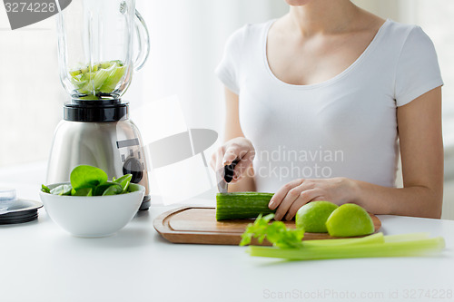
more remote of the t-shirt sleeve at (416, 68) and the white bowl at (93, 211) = t-shirt sleeve
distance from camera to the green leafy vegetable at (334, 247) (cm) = 136.5
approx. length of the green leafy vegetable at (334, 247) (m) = 0.297
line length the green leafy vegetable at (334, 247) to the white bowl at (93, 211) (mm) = 385
